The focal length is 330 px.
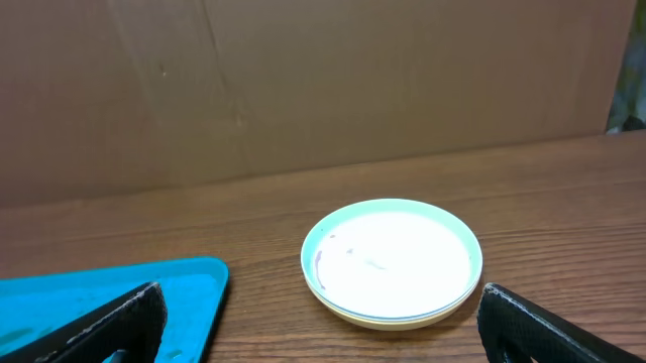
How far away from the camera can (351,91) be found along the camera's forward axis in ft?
1.855

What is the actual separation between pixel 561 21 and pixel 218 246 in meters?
0.617

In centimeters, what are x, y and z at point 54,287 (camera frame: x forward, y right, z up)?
(41.7, -34.3, -13.9)

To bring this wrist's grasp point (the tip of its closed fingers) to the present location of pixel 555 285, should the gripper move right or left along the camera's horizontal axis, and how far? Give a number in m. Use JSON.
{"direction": "right", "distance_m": 0.222}

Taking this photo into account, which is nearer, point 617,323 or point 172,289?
point 617,323

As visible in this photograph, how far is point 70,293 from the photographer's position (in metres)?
0.402

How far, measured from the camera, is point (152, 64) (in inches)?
21.78

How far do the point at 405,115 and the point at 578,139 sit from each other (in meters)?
0.311

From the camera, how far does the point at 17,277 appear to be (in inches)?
18.10

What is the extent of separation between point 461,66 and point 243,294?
48.3 cm

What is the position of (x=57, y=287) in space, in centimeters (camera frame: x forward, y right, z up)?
(41.7, -33.8, -13.9)

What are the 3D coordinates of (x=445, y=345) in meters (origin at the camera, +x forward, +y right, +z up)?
(0.270, 0.104, -0.137)

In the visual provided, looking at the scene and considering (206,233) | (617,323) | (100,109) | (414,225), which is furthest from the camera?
(100,109)

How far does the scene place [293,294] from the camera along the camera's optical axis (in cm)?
34.9

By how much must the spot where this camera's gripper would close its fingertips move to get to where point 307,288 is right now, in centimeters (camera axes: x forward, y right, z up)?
(26.1, -1.4, -8.3)

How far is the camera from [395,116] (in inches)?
23.00

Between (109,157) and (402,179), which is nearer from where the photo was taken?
(402,179)

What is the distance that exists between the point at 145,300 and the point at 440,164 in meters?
0.554

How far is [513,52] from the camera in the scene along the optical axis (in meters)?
0.526

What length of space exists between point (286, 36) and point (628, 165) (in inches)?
21.60

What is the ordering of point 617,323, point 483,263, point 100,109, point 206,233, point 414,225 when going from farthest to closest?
point 100,109, point 206,233, point 414,225, point 483,263, point 617,323

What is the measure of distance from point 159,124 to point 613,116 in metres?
0.845

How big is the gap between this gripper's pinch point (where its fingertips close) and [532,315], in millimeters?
53

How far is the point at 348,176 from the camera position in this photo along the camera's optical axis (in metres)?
0.584

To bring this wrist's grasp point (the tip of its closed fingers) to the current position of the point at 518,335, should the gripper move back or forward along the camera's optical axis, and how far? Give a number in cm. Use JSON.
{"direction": "back", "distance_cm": 1.8}

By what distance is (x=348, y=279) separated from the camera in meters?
0.342

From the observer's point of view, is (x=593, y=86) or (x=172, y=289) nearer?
(x=172, y=289)
